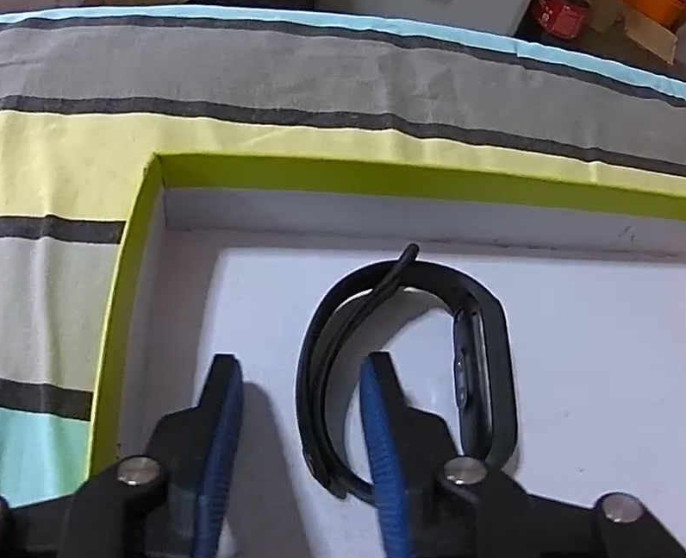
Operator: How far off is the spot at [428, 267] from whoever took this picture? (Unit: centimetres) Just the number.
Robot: 14.0
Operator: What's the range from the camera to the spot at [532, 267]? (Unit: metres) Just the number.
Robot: 0.167
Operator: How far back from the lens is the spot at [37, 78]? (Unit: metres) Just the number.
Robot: 0.167
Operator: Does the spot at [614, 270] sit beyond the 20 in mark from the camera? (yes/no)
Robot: No
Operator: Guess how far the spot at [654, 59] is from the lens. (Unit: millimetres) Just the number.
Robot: 920
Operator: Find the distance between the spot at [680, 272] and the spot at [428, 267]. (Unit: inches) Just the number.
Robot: 4.8
